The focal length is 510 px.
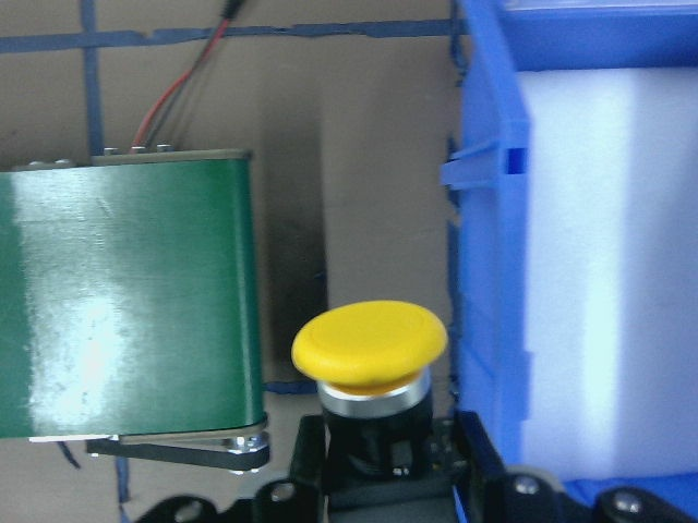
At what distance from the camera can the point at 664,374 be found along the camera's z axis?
333mm

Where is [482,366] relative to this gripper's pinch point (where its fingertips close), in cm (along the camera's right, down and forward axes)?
(6.0, 0.0, 11.6)

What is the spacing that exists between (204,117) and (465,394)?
0.827 ft

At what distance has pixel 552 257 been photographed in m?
0.322

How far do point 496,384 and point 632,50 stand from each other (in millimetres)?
213

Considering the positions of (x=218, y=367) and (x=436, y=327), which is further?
(x=218, y=367)

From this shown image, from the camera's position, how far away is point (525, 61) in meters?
0.298

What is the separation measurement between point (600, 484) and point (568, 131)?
9.23 inches

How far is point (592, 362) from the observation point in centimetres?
33.2

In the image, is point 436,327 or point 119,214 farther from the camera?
point 119,214

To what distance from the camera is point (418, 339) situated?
136mm

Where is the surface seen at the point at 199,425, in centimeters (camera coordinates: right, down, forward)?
(-8.6, 9.3, 28.8)

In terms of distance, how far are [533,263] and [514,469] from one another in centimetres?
22.6

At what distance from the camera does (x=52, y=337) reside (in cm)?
28.4

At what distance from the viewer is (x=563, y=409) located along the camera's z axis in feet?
1.104

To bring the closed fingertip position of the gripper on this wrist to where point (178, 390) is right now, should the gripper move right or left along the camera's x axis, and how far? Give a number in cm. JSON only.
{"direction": "left", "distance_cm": 11.0}

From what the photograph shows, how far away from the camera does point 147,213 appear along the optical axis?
0.275 m

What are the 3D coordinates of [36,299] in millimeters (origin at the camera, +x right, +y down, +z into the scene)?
(-175, 21, 282)

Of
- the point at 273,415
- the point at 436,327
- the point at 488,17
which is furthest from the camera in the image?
the point at 273,415

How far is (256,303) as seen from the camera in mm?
289

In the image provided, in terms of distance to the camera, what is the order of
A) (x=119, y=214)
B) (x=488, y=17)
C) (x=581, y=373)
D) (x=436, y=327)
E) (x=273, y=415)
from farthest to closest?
(x=273, y=415) → (x=581, y=373) → (x=119, y=214) → (x=488, y=17) → (x=436, y=327)

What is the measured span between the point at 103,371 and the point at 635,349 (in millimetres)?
329

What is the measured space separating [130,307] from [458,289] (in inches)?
8.18

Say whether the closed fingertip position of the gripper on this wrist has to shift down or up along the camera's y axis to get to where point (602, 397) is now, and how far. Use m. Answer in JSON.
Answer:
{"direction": "down", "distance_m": 0.032}

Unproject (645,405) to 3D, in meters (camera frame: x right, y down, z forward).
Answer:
(0.196, 0.096, 0.336)

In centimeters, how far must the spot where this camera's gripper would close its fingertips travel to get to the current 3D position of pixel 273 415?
22.1
